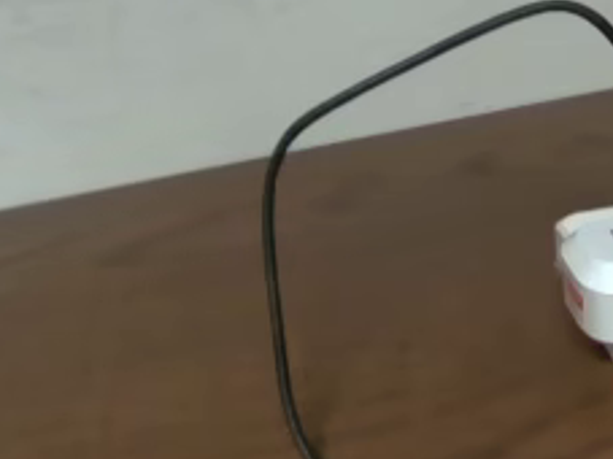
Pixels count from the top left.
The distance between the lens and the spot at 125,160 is 61.6 cm.
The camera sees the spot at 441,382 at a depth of 37.3 cm.
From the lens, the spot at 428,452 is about 33.8 cm away.
